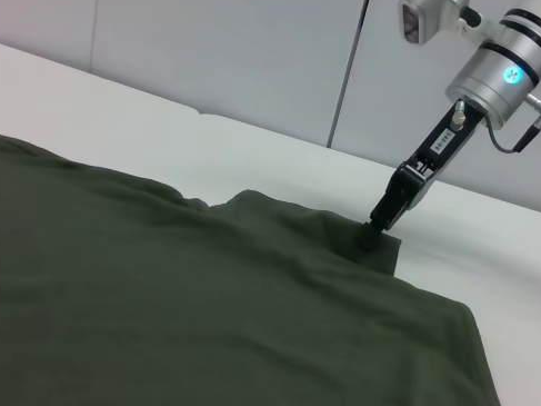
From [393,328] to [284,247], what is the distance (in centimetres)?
12.0

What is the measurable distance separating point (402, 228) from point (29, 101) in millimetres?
460

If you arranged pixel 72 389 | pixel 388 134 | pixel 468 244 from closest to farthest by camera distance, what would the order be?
pixel 72 389, pixel 468 244, pixel 388 134

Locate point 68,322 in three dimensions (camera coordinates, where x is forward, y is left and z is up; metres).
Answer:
(0.415, 0.125, -0.074)

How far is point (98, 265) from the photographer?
486 mm

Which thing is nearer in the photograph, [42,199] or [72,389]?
[72,389]

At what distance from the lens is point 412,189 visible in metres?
0.576

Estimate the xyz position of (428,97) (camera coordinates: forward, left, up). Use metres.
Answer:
(0.828, -0.189, 0.127)

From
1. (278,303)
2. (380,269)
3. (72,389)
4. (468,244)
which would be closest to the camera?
(72,389)

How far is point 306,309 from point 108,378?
0.542 feet

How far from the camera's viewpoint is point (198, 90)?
0.930 m

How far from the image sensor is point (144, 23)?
0.923 m

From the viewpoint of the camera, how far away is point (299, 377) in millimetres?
416

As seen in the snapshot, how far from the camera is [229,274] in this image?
51.5 cm

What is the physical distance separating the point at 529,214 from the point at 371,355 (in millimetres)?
440

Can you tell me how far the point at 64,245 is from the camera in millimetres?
504

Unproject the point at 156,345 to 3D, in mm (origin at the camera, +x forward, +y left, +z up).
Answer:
(414, 70, -88)

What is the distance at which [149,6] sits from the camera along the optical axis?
91.2cm

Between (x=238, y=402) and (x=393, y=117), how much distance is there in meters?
0.544

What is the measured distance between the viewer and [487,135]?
822mm

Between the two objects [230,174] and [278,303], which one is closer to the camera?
[278,303]

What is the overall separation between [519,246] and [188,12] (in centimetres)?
50.4

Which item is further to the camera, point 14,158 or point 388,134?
point 388,134
